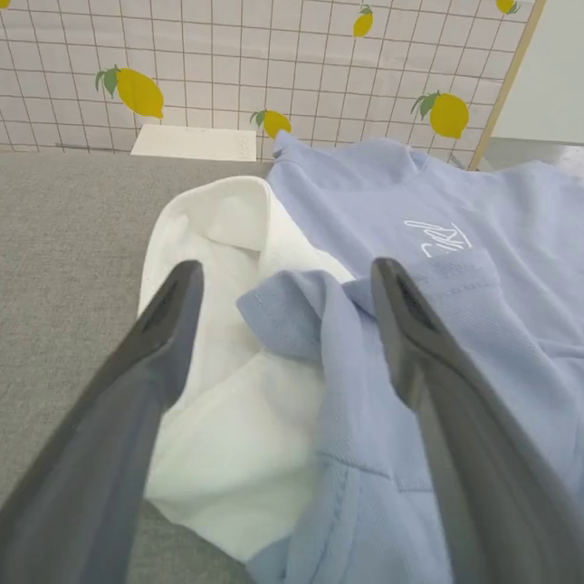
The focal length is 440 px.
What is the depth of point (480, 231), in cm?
30.3
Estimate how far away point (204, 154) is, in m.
0.791
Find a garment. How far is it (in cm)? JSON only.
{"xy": [233, 460], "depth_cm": 15.8}
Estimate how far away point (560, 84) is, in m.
0.991
